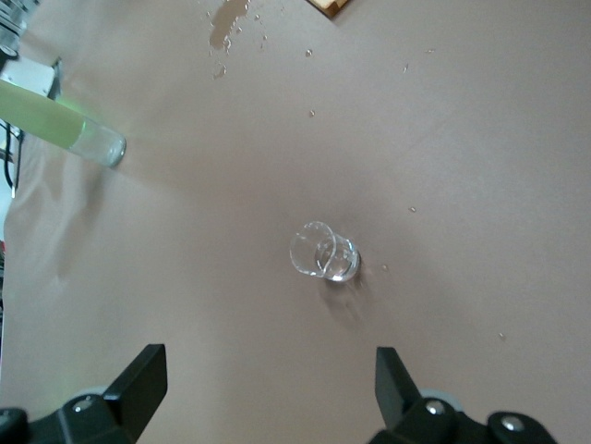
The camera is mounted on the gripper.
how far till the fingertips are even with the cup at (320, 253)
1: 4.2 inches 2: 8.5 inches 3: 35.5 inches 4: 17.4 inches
2

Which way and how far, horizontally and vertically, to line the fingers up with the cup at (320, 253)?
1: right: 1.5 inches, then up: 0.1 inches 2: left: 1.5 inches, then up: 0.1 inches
1

